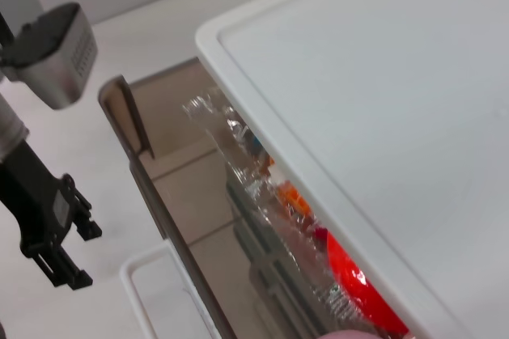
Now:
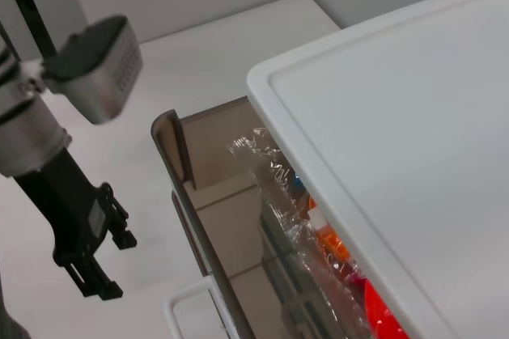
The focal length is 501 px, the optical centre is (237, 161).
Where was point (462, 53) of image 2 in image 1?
out of view
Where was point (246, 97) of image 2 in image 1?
[196, 57]
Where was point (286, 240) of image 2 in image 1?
[247, 197]
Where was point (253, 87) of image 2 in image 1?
[202, 46]
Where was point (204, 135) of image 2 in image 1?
[157, 100]
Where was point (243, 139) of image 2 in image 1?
[199, 99]
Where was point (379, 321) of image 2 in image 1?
[342, 269]
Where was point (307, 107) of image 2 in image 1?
[258, 60]
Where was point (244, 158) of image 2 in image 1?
[200, 118]
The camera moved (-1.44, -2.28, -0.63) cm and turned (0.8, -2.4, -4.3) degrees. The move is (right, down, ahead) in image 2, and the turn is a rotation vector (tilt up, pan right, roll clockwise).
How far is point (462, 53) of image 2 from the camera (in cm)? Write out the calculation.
In image 1: out of view, so can't triangulate
Depth by eye ≈ 35.0 cm
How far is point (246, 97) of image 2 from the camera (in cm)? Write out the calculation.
In image 1: (196, 57)
Lens distortion: small
Corrected for the turn = (196, 57) rotated by (-0.8, 2.4, 4.3) degrees = (225, 63)
Shift in y = 63 - 97 = -34 px
Pixels from centre = 63 - 161 = -98 px
Depth = (focal length × move down - pixels from centre × move ahead) / shift = (501 × (-2.28) - (-98) × (-0.63)) / (-34) = (-1142.28 - 61.74) / (-34) = -1204.02 / (-34) = 35.4 cm
